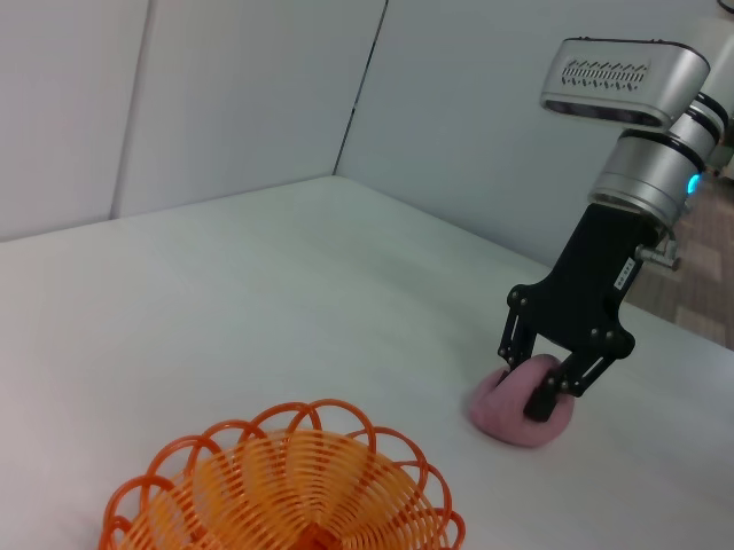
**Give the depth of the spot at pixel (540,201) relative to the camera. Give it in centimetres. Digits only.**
84.0

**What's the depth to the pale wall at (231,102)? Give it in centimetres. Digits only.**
67.1

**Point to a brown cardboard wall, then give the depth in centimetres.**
Not in view

